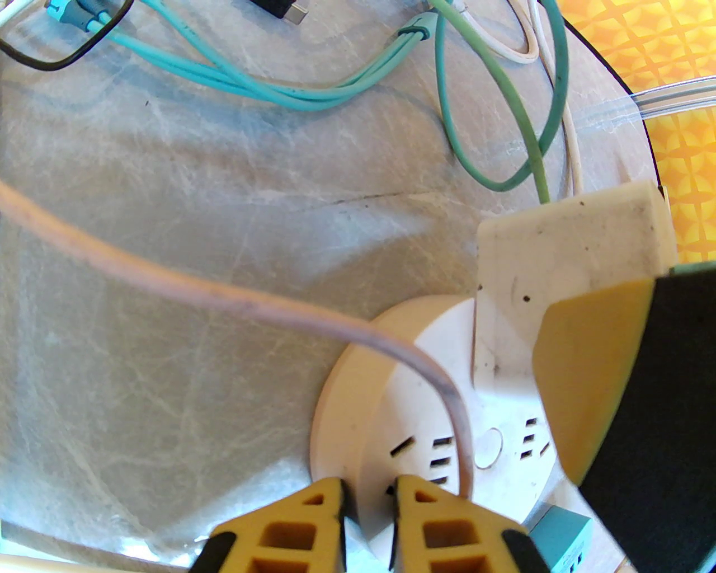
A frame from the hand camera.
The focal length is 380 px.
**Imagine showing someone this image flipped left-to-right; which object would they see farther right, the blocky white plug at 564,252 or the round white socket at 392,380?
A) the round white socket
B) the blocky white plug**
A

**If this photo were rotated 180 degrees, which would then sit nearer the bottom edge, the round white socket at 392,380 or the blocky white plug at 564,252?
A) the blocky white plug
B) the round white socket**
A

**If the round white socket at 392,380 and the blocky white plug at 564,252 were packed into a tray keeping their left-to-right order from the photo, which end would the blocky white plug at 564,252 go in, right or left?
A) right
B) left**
A

